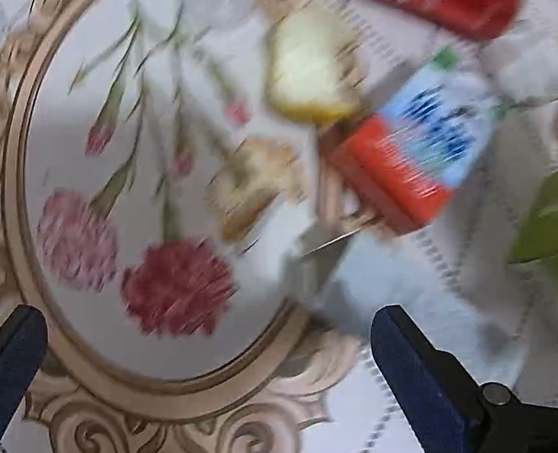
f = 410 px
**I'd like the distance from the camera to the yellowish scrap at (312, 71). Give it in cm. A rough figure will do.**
Roughly 18 cm.

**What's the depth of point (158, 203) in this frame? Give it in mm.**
The depth is 164 mm.

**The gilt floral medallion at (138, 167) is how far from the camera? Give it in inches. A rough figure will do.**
Close to 7 in.

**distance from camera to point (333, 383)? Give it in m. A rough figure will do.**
0.16 m from the camera.

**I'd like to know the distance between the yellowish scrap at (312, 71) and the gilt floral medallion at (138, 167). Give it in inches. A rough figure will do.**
Approximately 4 in.

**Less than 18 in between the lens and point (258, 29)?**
yes

